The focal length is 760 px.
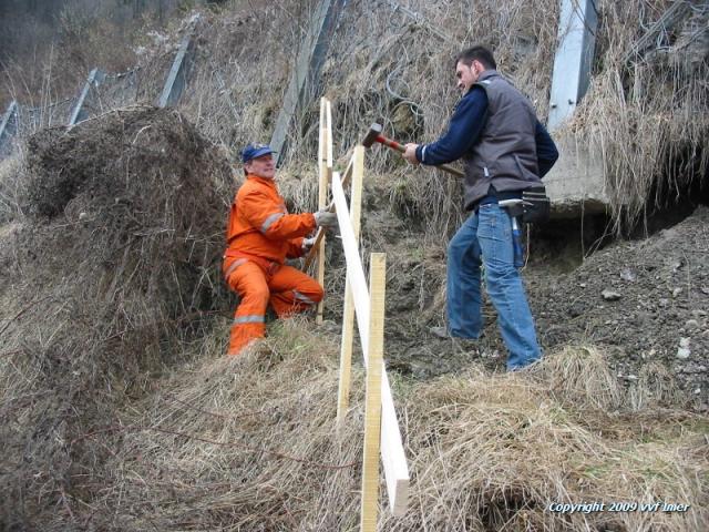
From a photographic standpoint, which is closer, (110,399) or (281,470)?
(281,470)

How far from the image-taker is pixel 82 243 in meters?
4.99

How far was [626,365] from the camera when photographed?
3.93 m

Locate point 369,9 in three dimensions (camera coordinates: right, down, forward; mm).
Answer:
(150, -2575, 7617)

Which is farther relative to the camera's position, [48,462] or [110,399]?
[110,399]

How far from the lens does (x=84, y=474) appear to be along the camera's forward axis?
11.1 ft

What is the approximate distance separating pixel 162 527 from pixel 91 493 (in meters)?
0.47

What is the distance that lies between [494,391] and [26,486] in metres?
2.08

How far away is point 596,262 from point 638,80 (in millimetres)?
1407

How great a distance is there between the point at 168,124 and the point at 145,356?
1615mm

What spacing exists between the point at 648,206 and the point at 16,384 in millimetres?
4299

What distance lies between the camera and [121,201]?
5008mm

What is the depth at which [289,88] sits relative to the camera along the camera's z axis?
7.40 metres

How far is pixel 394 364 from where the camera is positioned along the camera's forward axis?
4.19 metres

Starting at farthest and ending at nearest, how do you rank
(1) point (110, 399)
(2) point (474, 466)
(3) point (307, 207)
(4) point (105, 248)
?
1. (3) point (307, 207)
2. (4) point (105, 248)
3. (1) point (110, 399)
4. (2) point (474, 466)

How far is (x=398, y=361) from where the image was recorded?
13.9 feet

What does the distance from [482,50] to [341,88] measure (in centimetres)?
283

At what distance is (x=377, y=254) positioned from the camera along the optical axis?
2.29m

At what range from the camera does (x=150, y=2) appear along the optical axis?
1434 cm

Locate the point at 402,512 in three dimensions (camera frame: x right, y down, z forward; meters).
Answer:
(0.13, 0.66, 2.04)

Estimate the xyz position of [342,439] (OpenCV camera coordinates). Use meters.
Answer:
(-0.05, 0.76, 3.33)

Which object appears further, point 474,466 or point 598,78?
point 598,78

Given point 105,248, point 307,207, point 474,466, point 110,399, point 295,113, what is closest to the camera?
point 474,466
